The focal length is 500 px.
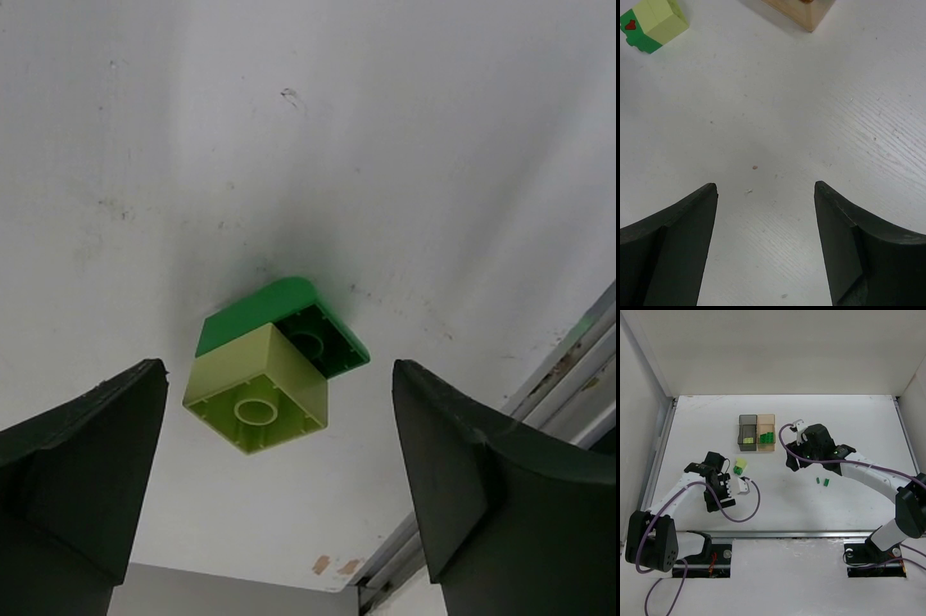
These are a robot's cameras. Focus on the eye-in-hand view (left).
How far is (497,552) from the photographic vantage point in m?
0.073

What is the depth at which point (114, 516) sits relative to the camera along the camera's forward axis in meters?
0.109

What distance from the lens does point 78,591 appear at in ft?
0.298

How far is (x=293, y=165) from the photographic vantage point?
0.140 meters

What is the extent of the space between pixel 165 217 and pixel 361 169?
0.060 m

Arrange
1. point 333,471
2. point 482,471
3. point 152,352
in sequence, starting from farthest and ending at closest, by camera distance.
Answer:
1. point 333,471
2. point 152,352
3. point 482,471

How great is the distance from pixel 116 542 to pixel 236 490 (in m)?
0.160

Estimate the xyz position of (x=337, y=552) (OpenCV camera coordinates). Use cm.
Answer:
(1.9, 15.3, 31.1)

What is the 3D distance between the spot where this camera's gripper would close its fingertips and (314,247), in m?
0.040

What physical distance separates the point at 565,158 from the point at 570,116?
12 millimetres

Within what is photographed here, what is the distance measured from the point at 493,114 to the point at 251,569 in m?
0.317

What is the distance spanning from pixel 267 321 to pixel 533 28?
0.099 metres

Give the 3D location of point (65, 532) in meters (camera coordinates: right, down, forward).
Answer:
(-0.043, 0.039, 0.086)

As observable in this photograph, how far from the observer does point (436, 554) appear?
0.343 feet

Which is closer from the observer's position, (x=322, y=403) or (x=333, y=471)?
(x=322, y=403)

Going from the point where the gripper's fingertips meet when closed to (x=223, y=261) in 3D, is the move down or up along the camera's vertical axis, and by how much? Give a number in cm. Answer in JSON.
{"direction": "up", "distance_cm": 3.4}

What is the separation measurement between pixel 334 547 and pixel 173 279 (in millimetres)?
217

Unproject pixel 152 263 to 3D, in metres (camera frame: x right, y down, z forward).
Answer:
(-0.052, -0.015, 0.164)

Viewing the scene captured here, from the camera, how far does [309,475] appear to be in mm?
250

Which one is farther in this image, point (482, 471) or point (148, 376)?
point (148, 376)

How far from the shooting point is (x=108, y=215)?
152mm

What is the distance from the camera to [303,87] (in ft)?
0.414

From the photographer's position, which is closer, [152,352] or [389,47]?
[389,47]

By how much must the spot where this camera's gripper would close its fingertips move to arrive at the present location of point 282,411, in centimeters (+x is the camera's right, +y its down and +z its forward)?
(0.2, 1.3, 0.4)

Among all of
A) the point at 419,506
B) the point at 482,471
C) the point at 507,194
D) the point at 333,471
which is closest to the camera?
the point at 482,471

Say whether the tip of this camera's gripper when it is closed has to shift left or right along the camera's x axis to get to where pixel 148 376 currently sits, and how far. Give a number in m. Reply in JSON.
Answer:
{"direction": "left", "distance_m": 0.033}

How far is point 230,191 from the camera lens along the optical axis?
0.146 metres
